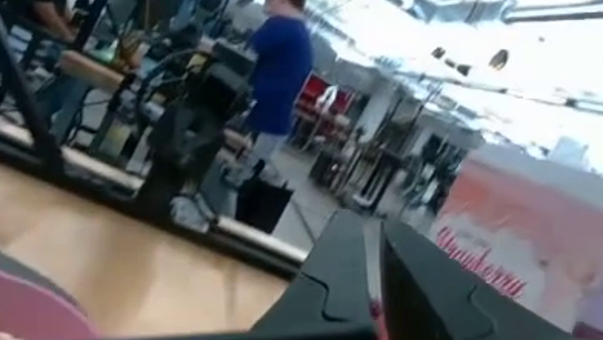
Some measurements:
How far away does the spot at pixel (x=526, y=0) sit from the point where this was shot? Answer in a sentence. The spot at pixel (x=526, y=0) sits about 455 centimetres away.
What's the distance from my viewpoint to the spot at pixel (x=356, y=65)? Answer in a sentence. The camera is 512 centimetres from the spot at pixel (x=356, y=65).
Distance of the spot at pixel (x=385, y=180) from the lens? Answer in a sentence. It's 515 centimetres away.
